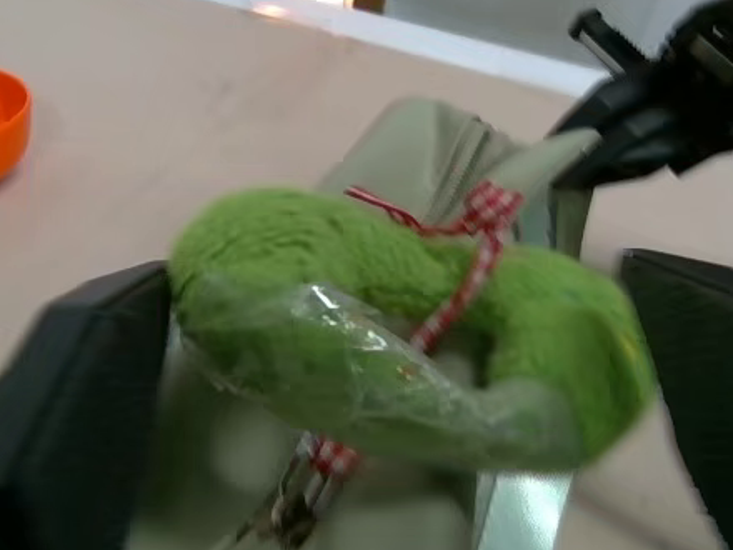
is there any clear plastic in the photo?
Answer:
yes, there's some shiny clear plastic in it.
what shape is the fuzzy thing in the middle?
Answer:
it's a curved, elongated shape with rounded ends.
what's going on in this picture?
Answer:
a fuzzy green item with clear plastic and a red and white checkered ribbon is up close between dark gripper fingers, with a grayish-green zippered case behind it on a pale surface.
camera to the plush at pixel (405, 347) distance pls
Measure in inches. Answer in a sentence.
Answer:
It's 3.9 in away.
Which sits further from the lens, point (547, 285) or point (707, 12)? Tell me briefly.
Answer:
Point (707, 12), I'd say.
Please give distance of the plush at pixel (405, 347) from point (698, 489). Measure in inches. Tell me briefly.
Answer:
Around 1.7 in.
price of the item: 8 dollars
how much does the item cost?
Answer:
8 dollars
